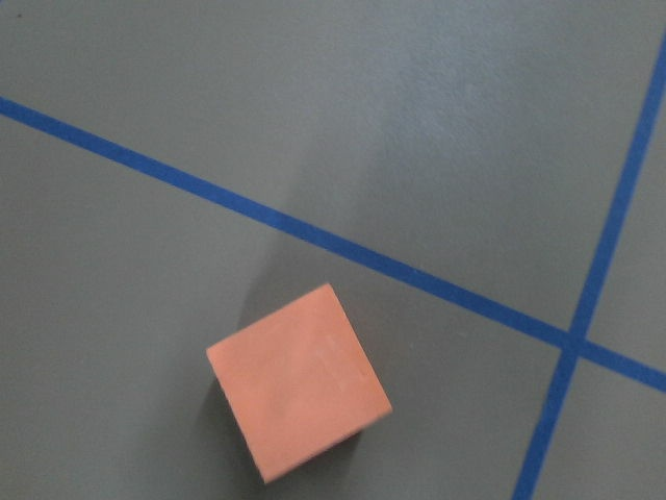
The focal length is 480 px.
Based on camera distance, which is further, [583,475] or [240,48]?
[240,48]

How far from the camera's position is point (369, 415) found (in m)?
0.201

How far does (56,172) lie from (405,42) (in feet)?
0.751

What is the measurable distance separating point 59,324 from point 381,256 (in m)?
0.193

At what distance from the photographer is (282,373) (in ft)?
0.672

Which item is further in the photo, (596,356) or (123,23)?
(123,23)

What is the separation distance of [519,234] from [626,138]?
0.089 m

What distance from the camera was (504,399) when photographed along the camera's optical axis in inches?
10.75

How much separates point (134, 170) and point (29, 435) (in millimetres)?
165

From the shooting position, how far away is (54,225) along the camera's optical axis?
0.289 m

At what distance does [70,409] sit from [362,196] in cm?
21.0

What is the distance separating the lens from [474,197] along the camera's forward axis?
286mm

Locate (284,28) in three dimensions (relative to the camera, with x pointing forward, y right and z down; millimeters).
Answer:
(301, -30, -138)

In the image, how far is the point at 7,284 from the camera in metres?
0.285

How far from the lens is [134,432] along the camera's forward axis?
0.274 m

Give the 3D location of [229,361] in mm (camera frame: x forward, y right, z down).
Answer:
(206, -44, 49)

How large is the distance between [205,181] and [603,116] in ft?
0.801

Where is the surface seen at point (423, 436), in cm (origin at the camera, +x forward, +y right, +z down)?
(27.1, 5.1, 10.7)

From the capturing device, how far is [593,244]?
28.2 centimetres

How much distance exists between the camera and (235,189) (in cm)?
28.9
